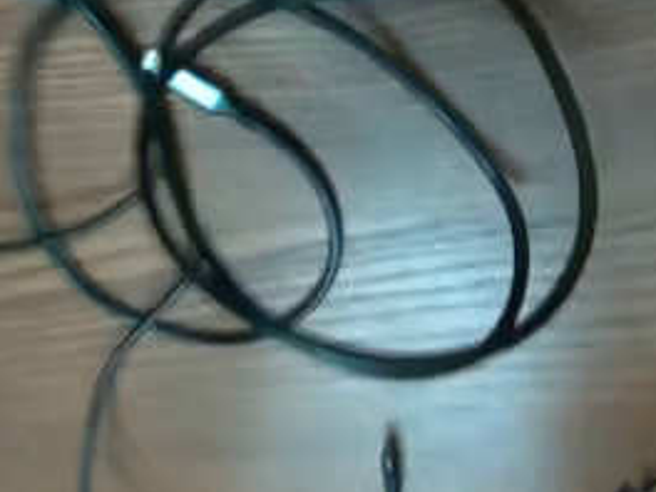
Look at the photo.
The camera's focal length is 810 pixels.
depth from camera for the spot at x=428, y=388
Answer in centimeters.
Around 33.0 centimeters
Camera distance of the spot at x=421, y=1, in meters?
Around 0.250 meters
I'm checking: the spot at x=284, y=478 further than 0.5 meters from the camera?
No
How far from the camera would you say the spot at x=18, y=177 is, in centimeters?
Around 31.1 centimeters
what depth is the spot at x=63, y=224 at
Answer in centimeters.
Around 31.9 centimeters
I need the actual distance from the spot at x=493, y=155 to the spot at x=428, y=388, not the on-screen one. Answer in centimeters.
Around 10.6 centimeters
